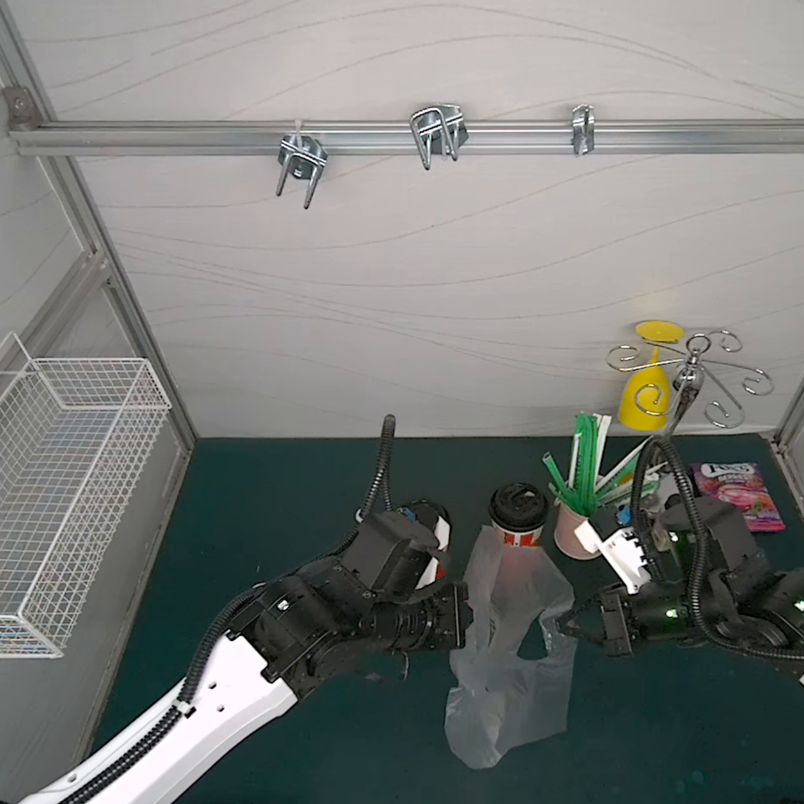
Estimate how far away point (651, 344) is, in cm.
99.7
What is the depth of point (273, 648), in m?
0.47
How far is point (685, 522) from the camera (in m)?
0.55
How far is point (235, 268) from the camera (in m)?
0.98
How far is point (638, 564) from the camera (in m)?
0.64
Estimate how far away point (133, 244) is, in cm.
95.9
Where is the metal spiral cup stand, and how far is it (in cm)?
(694, 370), 92.5 cm
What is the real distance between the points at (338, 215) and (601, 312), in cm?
45.5
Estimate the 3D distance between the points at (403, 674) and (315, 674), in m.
0.15
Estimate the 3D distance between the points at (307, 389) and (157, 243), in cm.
34.6
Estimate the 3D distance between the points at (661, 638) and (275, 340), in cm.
82.0
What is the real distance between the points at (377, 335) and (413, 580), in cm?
67.9
